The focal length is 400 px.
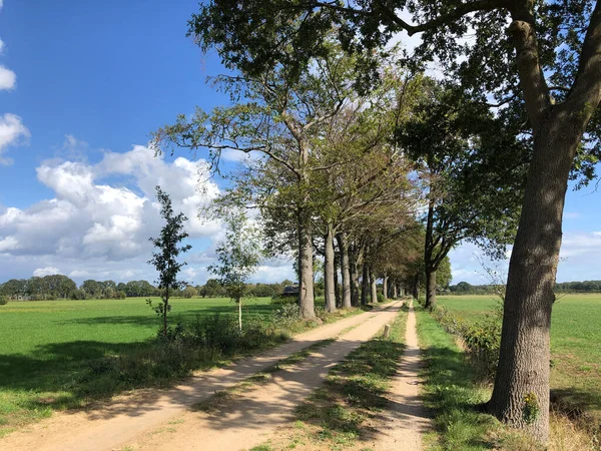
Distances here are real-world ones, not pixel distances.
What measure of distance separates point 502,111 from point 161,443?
1150cm

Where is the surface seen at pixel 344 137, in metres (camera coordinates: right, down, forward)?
(2.30, -4.62, 21.25)

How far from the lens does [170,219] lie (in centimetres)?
1280

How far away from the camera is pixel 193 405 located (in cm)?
726

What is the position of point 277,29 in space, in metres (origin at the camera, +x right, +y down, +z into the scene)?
(-0.49, -4.30, 8.85)

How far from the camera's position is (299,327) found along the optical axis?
18.8 m

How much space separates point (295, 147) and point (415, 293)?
53.8 metres

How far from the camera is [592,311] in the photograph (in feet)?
184

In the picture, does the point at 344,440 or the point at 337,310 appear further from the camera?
the point at 337,310

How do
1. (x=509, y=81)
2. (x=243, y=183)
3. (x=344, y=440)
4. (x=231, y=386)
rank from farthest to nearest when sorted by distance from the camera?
(x=243, y=183) → (x=509, y=81) → (x=231, y=386) → (x=344, y=440)

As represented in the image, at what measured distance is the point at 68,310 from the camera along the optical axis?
59781mm

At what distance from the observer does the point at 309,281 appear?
2173cm

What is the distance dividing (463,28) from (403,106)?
9606mm

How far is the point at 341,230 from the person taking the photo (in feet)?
104

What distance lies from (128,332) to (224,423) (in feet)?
71.3

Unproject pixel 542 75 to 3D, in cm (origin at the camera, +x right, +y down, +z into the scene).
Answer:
(437, -270, 727)

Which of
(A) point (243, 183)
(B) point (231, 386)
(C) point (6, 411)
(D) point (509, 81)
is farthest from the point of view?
(A) point (243, 183)

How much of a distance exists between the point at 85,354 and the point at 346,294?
852 inches

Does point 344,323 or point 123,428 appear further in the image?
point 344,323

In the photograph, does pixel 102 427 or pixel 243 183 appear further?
pixel 243 183

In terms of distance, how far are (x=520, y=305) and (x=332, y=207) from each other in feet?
43.4

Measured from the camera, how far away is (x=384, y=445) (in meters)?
5.80

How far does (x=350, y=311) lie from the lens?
31.7m
